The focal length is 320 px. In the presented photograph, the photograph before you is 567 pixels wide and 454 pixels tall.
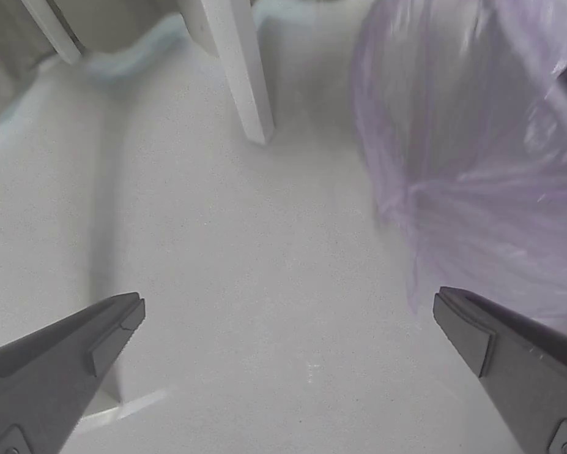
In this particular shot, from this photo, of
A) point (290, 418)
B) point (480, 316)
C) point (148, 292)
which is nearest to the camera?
point (480, 316)

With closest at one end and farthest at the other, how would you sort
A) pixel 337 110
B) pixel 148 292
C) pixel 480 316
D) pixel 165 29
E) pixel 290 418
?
pixel 480 316 < pixel 290 418 < pixel 148 292 < pixel 337 110 < pixel 165 29

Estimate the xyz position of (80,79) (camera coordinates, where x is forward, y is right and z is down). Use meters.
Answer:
(0.406, -0.324, -0.214)

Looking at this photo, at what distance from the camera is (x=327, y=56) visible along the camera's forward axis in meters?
0.384

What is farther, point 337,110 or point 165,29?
point 165,29

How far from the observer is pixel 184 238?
0.328 metres

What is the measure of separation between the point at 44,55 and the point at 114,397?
1.680 ft

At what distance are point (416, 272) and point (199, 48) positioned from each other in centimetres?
40.4

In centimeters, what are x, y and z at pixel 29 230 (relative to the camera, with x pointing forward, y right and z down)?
(34.2, -32.1, 2.2)

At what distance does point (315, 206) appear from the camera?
32.8 cm

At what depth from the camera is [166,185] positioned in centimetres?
34.5

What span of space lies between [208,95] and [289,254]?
228mm

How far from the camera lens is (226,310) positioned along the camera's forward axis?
30.7 cm

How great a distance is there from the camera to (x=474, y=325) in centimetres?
7.6

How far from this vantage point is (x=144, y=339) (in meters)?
0.305

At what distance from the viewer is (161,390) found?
291 millimetres

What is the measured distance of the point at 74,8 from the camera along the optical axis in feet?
1.004

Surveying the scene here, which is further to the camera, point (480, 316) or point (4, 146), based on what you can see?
point (4, 146)

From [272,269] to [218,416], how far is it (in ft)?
0.488

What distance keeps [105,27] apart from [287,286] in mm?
411

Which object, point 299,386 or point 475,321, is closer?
point 475,321

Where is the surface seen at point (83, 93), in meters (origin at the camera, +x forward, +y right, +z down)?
(0.397, -0.305, -0.185)

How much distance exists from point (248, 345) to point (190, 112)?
27.6 centimetres
